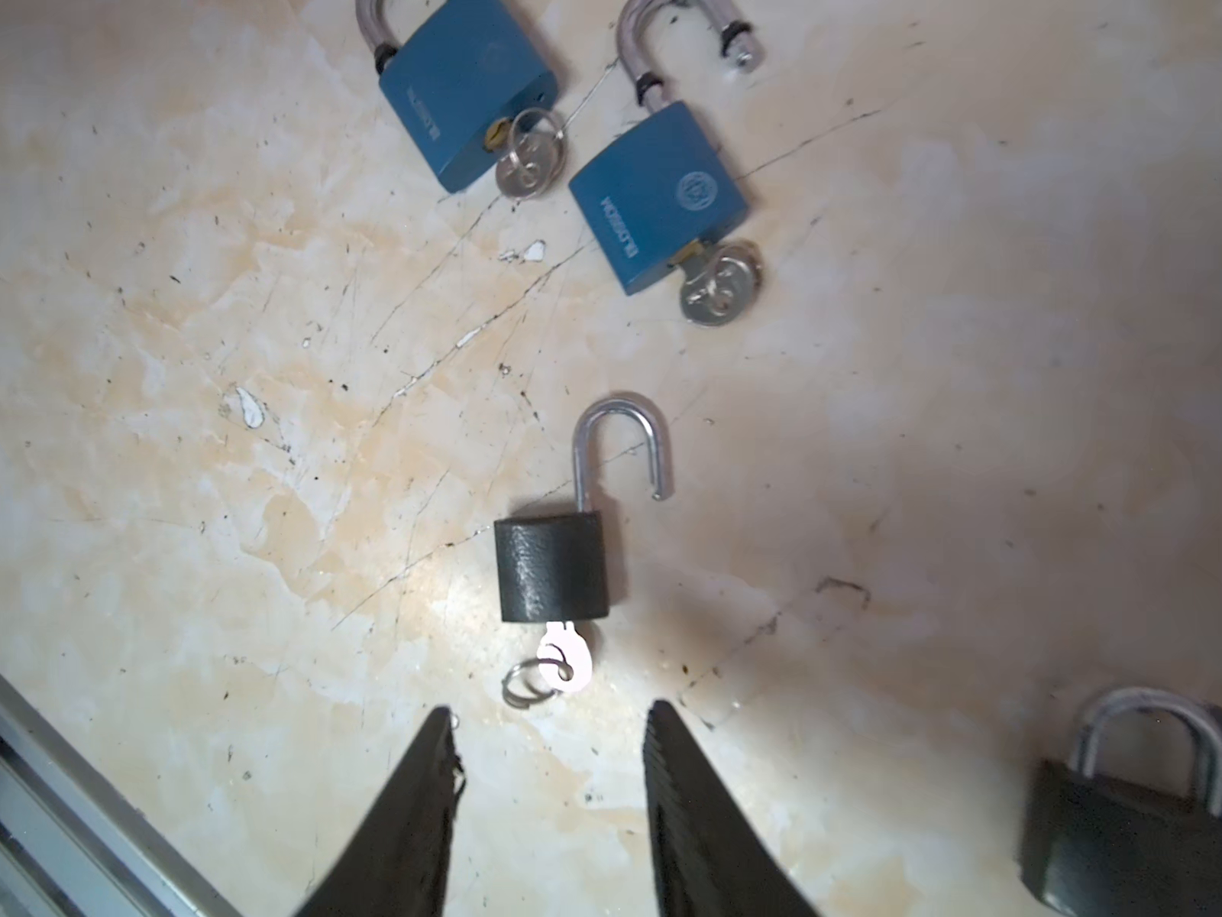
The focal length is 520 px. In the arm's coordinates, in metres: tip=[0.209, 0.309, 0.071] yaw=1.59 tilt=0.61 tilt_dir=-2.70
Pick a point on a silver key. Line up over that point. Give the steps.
Silver key: at (563, 656)
Where the gripper would land: (594, 647)
Gap right in the image ≈ -0.009 m
Gap up in the image ≈ -0.003 m
Image right, in the arm's axes = (cos(yaw), sin(yaw)) = (cos(1.59), sin(1.59)) = (-0.019, 1.000)
Image up, in the arm's axes = (-sin(yaw), cos(yaw)) = (-1.000, -0.019)
Move = gap right × image right + gap up × image up = -0.009 × (-0.019, 1.000) + (-0.003) × (-1.000, -0.019) = (0.003, -0.009) m
Target = tip + move = (0.209, 0.309) + (0.003, -0.009) = (0.212, 0.300) m
Distance to move = √(0.003² + (-0.009)²) = 0.009 m
Already lined up (within 0.02 m)? 0.009 < 0.02, so yes
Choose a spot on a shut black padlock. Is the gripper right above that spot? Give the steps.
Shut black padlock: at (1136, 811)
Where the gripper would land: (594, 647)
Gap right in the image ≈ 0.119 m
Gap up in the image ≈ -0.023 m
Image right, in the arm's axes = (cos(yaw), sin(yaw)) = (cos(1.59), sin(1.59)) = (-0.019, 1.000)
Image up, in the arm's axes = (-sin(yaw), cos(yaw)) = (-1.000, -0.019)
Move = gap right × image right + gap up × image up = 0.119 × (-0.019, 1.000) + (-0.023) × (-1.000, -0.019) = (0.021, 0.119) m
Target = tip + move = (0.209, 0.309) + (0.021, 0.119) = (0.230, 0.428) m
Distance to move = √(0.021² + 0.119²) = 0.121 m
Lined up (within 0.02 m)? 0.121 ≥ 0.02, so no
